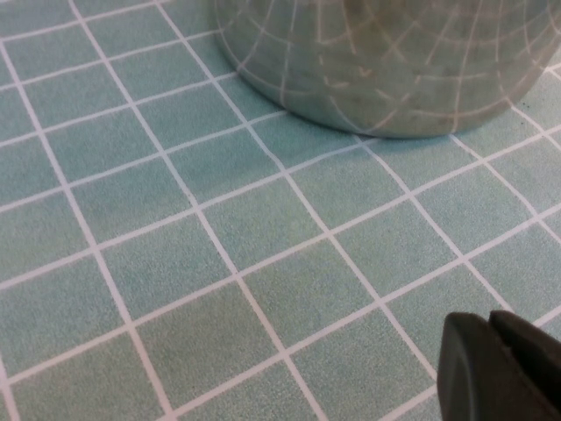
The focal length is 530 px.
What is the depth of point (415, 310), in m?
0.238
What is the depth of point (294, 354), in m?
0.220
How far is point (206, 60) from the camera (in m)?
0.329
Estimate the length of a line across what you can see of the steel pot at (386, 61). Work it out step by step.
Physical span ≈ 17.8 cm
Opposite edges: (235, 69), (544, 69)
Span in pixels = 544 - 235 = 309 px
